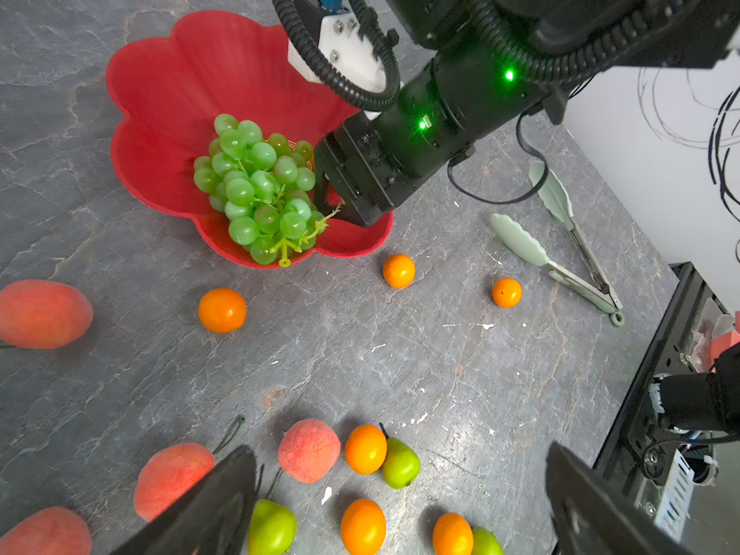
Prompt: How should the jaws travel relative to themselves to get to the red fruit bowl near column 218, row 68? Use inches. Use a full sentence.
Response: Relative to the gripper's fingertips, the red fruit bowl is positioned 6.8 inches to the left, 4.9 inches up and 11.5 inches forward.

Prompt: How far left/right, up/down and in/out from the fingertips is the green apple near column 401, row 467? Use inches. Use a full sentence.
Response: I can touch the green apple near column 401, row 467 with my fingertips by moving 0.0 inches to the right, 5.7 inches down and 3.8 inches forward.

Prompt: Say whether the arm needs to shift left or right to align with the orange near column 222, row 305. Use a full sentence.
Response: Horizontally, the orange near column 222, row 305 is offset from the gripper to the left.

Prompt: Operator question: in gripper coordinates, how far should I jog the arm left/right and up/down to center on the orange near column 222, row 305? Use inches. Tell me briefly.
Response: Move 5.2 inches to the left and 1.2 inches down.

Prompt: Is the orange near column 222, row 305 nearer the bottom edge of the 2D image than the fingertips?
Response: No.

